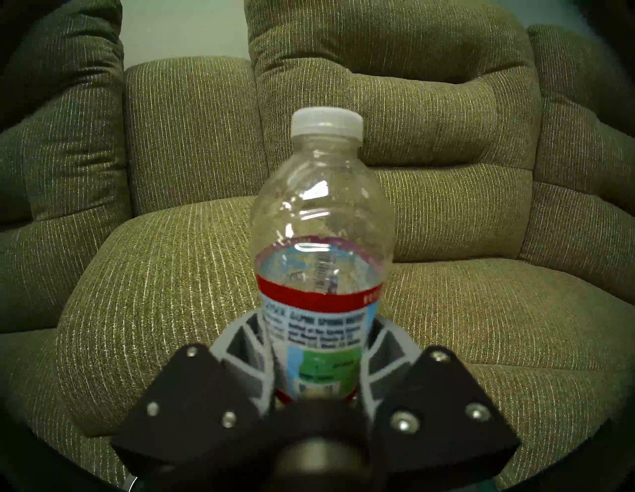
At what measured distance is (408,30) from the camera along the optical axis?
16.74 inches

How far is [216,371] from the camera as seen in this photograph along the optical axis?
0.067 metres

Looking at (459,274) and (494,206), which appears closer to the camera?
(459,274)

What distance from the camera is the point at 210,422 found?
1.95 inches

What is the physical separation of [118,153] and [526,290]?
31.72 inches

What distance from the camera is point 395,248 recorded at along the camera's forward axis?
51.0 cm

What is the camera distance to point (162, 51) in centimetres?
60.7

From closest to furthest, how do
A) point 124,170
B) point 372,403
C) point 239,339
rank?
1. point 372,403
2. point 239,339
3. point 124,170

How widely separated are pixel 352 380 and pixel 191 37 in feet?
3.128

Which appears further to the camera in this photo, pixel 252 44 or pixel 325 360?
pixel 252 44

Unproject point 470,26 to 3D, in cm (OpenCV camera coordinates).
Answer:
(34.8, -47.9, 41.5)

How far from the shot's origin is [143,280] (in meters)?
0.199

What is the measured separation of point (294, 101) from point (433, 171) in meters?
0.328

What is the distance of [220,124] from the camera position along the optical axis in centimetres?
49.8

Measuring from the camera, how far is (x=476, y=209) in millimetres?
484

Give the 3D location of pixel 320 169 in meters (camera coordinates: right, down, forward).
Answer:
(0.002, -0.024, 0.078)

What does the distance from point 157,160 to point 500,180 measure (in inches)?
28.49

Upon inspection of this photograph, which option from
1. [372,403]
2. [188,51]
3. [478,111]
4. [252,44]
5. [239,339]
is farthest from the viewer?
[188,51]

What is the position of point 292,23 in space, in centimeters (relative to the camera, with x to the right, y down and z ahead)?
(-4.3, -43.2, 41.7)

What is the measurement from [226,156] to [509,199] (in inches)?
24.77

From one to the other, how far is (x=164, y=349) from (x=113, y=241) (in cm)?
21.4

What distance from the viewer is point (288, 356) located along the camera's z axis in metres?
0.076

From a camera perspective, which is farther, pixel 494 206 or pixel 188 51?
pixel 188 51
